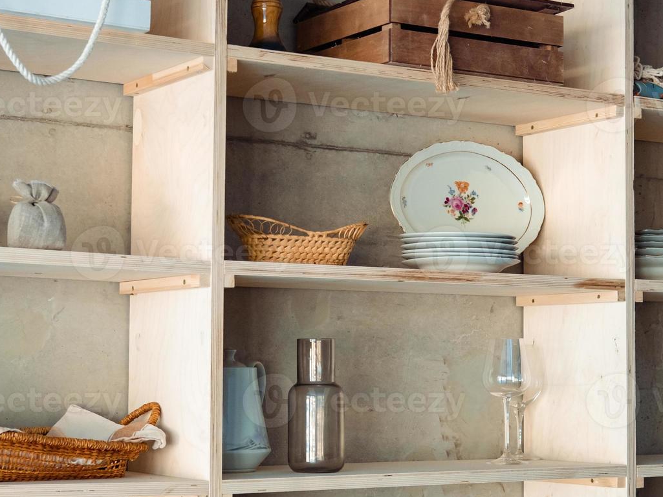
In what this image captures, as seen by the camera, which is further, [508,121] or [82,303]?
[508,121]

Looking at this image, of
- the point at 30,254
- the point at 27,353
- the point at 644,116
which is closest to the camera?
the point at 30,254

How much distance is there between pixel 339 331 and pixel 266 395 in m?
0.23

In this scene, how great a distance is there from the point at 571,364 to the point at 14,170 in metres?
1.32

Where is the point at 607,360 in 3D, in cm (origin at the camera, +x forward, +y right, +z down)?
(227, 62, 25)

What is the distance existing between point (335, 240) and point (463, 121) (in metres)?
0.64

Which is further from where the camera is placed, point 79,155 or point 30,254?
point 79,155

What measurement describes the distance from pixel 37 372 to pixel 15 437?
0.31 metres

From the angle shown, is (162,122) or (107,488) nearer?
(107,488)

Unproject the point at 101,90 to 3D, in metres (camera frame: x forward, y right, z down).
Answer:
(2.12, -0.48, -0.33)

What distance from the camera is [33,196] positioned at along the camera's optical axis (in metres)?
1.80

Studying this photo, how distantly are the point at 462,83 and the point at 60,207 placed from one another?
2.85 ft

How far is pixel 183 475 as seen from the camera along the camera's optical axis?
1897 millimetres

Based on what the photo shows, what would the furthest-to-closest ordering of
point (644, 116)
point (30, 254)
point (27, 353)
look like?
point (644, 116) > point (27, 353) > point (30, 254)

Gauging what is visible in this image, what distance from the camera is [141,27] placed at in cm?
183

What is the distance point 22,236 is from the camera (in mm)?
1759

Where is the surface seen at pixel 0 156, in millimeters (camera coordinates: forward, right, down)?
(2021, -667, -186)

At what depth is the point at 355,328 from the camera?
2.33 m

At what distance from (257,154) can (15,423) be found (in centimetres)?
78

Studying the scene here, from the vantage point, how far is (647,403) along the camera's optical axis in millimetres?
2654

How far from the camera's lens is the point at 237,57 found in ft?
6.32

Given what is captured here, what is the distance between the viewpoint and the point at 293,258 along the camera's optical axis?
199 centimetres

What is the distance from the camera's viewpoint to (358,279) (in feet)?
6.49
